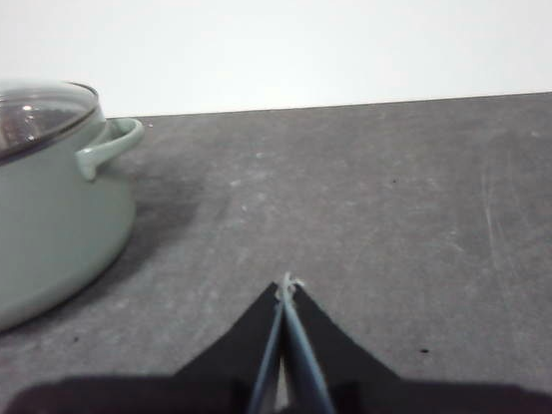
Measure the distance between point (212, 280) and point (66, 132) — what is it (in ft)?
0.529

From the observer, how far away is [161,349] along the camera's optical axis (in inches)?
12.74

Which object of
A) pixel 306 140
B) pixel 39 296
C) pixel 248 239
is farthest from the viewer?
pixel 306 140

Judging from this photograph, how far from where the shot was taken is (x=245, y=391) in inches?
2.73

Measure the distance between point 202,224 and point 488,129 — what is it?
40.3cm

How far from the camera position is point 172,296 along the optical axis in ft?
1.221

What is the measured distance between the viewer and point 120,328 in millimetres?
347

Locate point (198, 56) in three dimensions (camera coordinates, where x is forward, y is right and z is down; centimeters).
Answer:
(72.2, -12.4, -24.1)

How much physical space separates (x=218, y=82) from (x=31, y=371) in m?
0.532

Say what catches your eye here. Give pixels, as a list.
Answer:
- lid (21, 118)

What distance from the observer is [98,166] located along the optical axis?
35.7cm

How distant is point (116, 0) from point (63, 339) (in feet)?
1.807

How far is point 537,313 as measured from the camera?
31.1 cm

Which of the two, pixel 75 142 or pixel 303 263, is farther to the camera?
pixel 303 263

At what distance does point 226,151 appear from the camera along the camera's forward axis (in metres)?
0.632

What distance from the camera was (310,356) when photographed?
0.087 meters

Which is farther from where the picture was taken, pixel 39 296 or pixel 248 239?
pixel 248 239

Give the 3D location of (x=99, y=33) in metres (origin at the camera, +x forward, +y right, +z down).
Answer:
(0.723, -0.279, -0.275)
